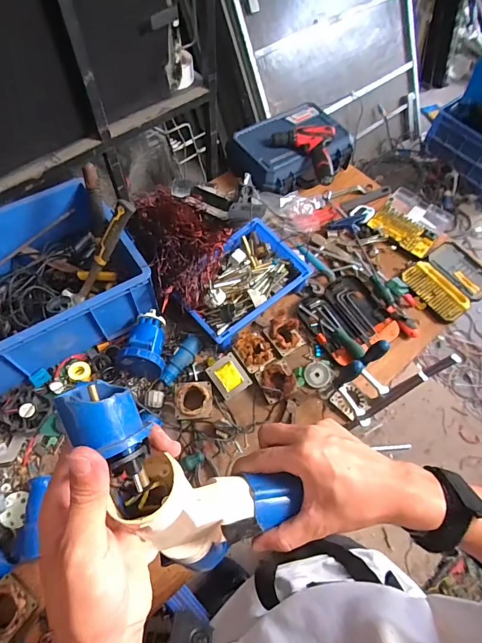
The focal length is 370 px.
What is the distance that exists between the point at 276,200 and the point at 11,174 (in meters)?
0.680

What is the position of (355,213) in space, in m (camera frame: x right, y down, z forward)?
(0.348, -0.326, 1.145)

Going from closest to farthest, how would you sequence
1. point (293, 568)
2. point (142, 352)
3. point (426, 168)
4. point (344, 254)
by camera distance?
point (293, 568) → point (142, 352) → point (344, 254) → point (426, 168)

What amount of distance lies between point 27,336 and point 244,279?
1.616ft

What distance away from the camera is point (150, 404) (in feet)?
2.680

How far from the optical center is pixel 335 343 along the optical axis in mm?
943

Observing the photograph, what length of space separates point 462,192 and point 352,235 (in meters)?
1.776

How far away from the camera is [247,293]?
0.920 meters

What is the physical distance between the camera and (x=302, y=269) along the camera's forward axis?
3.133 feet

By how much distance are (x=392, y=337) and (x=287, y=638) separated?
738mm

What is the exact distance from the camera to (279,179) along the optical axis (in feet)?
3.644

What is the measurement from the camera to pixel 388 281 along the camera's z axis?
1.033 meters

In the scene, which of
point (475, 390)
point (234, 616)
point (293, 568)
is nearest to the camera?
point (234, 616)

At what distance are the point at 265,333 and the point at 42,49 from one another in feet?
2.597

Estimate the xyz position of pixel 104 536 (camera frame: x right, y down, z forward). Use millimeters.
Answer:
(-74, 116, 196)

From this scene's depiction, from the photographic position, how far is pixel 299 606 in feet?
1.355

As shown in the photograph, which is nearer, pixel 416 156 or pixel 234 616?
pixel 234 616

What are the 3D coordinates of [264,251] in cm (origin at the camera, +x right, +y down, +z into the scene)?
(6.1, -18.1, 97.3)

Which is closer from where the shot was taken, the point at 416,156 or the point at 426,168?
the point at 426,168

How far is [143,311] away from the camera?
0.886 meters

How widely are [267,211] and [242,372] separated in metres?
0.510

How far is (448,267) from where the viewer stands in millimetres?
1105
